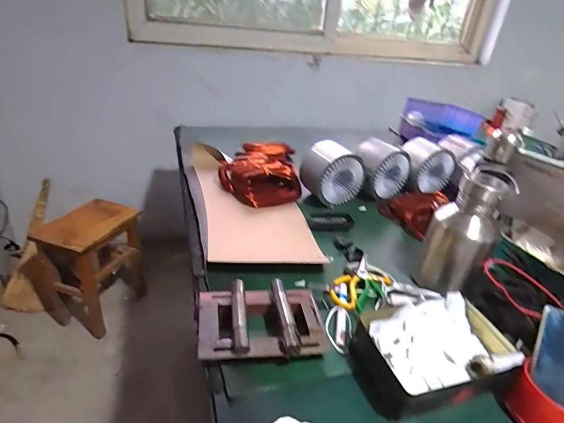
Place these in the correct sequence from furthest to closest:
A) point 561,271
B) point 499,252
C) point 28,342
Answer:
point 28,342 → point 499,252 → point 561,271

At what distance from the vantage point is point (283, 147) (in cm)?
126.8

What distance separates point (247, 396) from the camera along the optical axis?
501mm

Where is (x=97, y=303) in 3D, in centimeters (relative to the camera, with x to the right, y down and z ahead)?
(-74.3, 37.0, 145.5)

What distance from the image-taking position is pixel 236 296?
23.64 inches

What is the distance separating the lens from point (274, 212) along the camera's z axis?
39.02 inches

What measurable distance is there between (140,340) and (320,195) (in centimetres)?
103.6

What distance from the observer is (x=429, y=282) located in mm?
765

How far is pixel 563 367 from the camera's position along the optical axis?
0.53m

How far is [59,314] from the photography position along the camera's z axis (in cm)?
154.6

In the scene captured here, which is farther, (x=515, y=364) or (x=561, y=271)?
(x=561, y=271)

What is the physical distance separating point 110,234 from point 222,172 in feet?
1.92

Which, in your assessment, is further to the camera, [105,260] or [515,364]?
[105,260]

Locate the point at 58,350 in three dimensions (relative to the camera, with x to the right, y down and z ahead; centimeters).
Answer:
(-90.1, 56.1, 145.9)

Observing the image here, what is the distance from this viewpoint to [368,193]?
42.49 inches

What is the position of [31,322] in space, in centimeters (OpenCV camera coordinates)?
(-106.2, 47.0, 153.5)

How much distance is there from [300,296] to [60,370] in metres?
1.27

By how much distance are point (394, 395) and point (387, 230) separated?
21.18 inches

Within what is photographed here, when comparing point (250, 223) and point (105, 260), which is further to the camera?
point (105, 260)

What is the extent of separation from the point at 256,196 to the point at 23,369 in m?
1.19

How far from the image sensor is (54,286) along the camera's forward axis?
1.39m

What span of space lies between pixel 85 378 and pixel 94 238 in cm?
54.0

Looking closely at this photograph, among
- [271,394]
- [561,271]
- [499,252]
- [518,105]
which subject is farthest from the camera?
[518,105]
